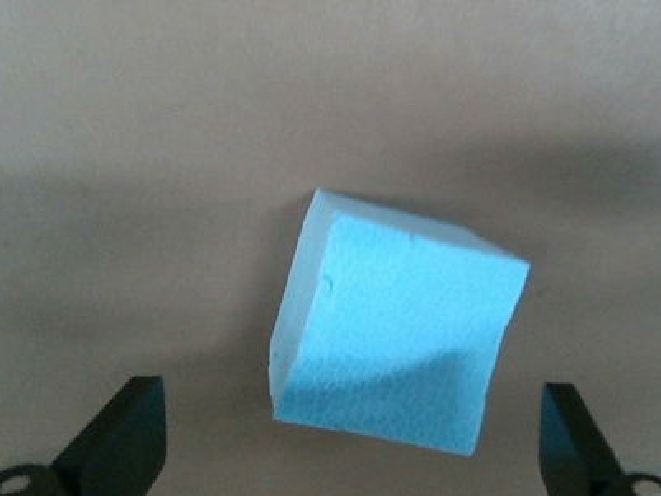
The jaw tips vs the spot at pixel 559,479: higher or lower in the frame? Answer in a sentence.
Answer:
In the frame, the jaw tips appear higher than the spot at pixel 559,479.
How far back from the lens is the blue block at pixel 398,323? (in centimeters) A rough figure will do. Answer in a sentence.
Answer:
The camera is separated from the blue block at pixel 398,323 by 16 cm.
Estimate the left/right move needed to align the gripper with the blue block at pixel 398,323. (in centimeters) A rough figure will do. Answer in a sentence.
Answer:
To be in line with the blue block at pixel 398,323, the fingertips should slide 1 cm right.
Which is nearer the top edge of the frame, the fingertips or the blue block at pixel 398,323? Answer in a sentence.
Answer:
The blue block at pixel 398,323 is nearer the top of the frame than the fingertips.
